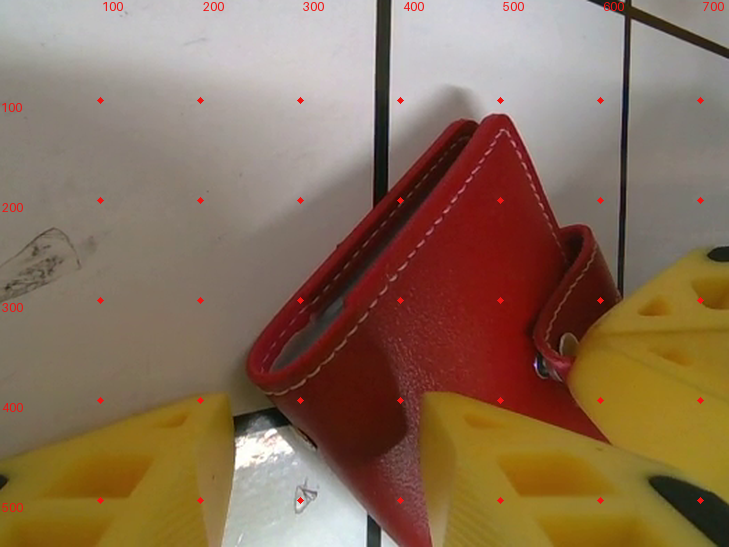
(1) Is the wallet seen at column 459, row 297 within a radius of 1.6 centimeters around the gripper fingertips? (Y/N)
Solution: N.
